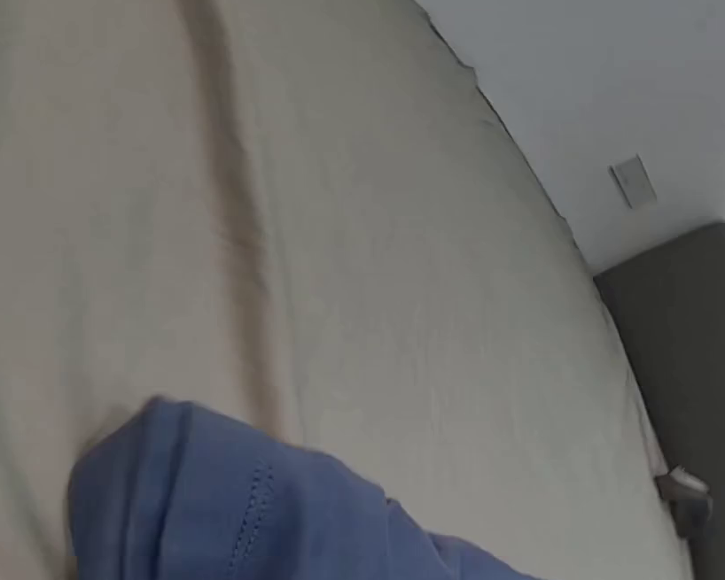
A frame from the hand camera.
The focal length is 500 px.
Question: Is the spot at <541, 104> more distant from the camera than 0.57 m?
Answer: yes

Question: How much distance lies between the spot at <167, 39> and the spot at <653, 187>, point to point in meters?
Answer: 1.530

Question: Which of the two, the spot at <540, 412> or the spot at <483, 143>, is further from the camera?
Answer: spot at <483, 143>

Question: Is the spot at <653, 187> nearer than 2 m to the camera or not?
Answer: yes

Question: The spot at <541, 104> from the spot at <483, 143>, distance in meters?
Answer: 0.647

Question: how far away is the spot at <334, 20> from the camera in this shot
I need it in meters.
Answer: 0.426

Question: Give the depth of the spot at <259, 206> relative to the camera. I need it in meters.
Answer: 0.181

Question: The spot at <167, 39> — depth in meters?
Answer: 0.190

